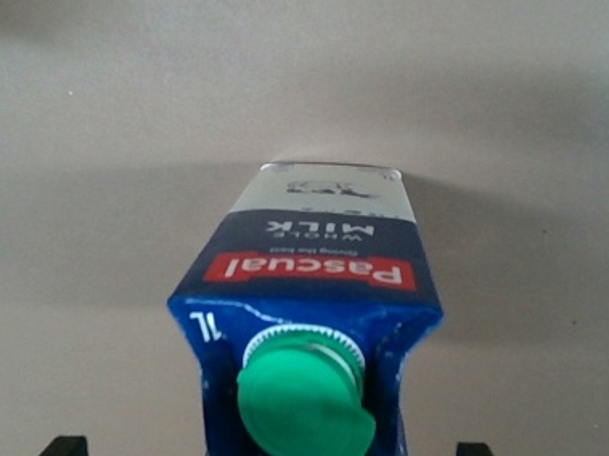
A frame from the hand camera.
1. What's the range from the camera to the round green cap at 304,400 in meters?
0.145
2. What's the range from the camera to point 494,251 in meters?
0.341
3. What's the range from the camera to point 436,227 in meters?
0.339
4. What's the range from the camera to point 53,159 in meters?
0.343
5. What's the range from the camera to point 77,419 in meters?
0.388
